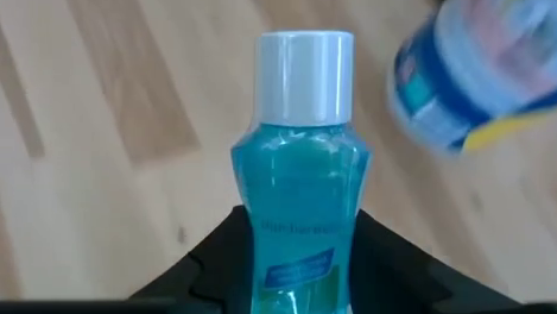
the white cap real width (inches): 1
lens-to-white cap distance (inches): 3
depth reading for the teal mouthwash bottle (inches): 4
